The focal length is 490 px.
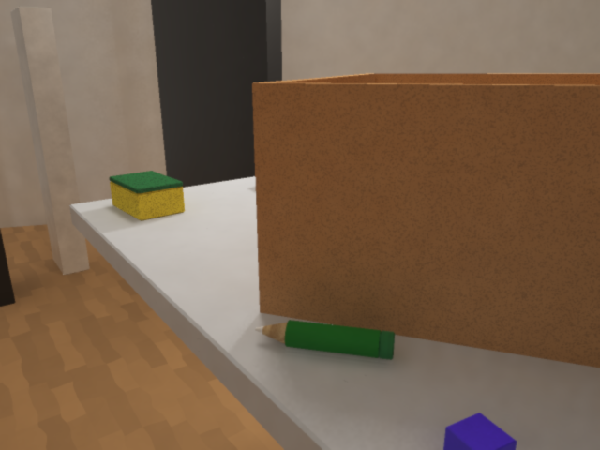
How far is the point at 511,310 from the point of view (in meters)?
0.314

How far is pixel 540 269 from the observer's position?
30.0 cm

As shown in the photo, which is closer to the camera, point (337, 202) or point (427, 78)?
point (337, 202)

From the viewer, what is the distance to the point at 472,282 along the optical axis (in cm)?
31.6

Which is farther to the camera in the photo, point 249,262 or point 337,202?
point 249,262

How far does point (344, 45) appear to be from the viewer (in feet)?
9.205

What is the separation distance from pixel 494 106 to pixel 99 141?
267.7 cm

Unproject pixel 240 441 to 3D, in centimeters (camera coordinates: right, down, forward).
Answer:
(-13.9, 50.4, 113.9)

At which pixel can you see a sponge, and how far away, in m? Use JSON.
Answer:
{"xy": [147, 195], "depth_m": 0.596}

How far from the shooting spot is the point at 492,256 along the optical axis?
0.307 m

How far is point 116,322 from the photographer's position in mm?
1672

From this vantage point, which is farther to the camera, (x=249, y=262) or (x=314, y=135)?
(x=249, y=262)

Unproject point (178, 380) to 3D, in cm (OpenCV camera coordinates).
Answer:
(-33.8, 43.2, 136.1)

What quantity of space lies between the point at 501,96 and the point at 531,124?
2.3 centimetres

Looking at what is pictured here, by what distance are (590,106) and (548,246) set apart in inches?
3.26

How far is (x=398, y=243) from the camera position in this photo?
0.324 metres

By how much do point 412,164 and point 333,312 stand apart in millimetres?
122

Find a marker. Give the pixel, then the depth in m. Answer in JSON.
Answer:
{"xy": [333, 338], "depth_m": 0.315}

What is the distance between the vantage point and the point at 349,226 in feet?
1.090
